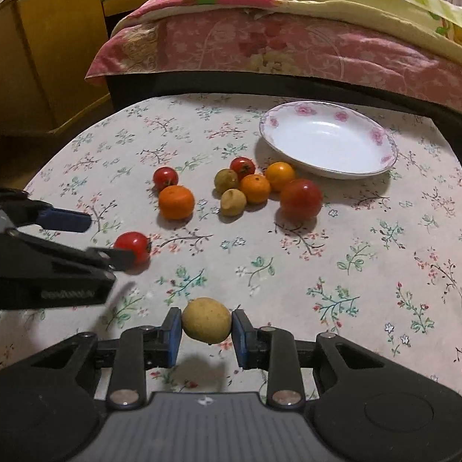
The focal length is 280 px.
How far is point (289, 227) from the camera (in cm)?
25.9
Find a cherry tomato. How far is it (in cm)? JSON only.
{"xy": [133, 240], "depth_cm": 23.6}
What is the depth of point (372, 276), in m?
0.21
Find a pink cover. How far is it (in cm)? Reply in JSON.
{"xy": [224, 39], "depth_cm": 37.0}
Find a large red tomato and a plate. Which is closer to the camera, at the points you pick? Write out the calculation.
Large red tomato: pixel (302, 197), depth ≈ 23.7 cm
Plate: pixel (335, 141), depth ≈ 32.8 cm
Depths: 23.7 < 32.8
Closer to the camera: large red tomato
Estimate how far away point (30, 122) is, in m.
0.78
